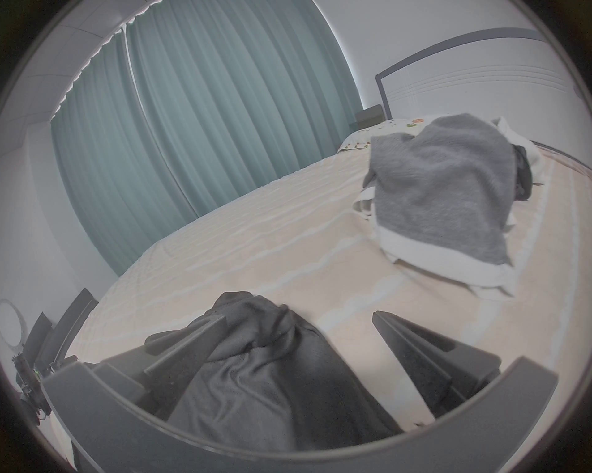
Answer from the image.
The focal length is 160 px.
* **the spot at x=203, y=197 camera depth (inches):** 47.3
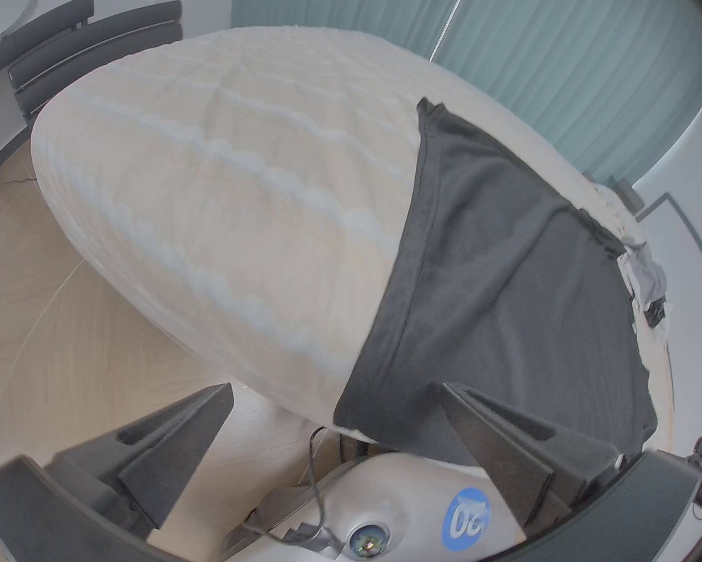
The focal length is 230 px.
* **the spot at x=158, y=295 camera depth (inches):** 5.0
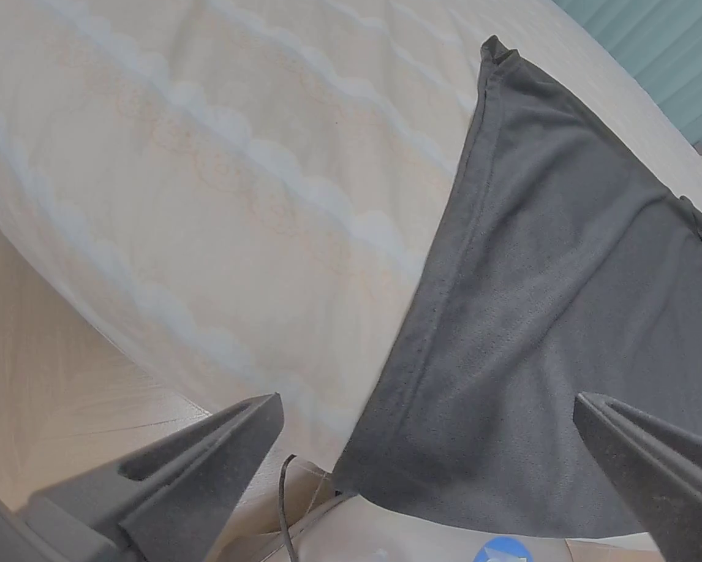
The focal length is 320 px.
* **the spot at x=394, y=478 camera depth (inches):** 5.0
